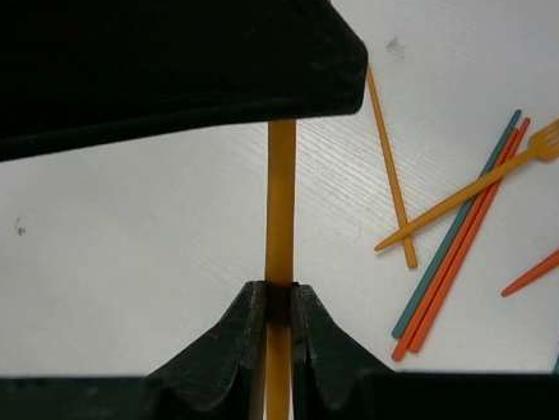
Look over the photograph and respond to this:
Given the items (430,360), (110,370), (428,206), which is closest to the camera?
(430,360)

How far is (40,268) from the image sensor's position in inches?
16.78

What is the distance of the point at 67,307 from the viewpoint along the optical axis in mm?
411

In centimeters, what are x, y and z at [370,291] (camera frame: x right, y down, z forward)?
(6.5, 5.8, 35.8)

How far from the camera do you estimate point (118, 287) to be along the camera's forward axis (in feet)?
1.328

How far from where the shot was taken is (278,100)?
8.8 cm

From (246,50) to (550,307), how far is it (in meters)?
0.320

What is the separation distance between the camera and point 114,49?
75mm

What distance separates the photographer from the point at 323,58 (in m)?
0.088

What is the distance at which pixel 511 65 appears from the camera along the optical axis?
14.84 inches

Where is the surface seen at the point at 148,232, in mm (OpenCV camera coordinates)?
(-107, 19, 411)

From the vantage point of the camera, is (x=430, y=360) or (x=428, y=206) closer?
(x=430, y=360)

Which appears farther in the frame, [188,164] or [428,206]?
[188,164]

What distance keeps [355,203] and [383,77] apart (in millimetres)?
105

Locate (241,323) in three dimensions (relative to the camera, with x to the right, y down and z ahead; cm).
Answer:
(-0.8, 2.4, 10.7)

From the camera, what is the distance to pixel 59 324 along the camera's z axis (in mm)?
408

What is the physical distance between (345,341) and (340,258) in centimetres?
27.5

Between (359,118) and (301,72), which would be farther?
(359,118)

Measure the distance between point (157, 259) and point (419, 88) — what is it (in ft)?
0.804

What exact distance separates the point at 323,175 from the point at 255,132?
6.9cm

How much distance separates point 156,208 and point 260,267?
10.4 cm

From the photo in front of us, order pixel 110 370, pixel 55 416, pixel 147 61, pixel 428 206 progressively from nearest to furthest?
pixel 55 416 → pixel 147 61 → pixel 428 206 → pixel 110 370

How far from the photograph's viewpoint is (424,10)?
1.329 ft
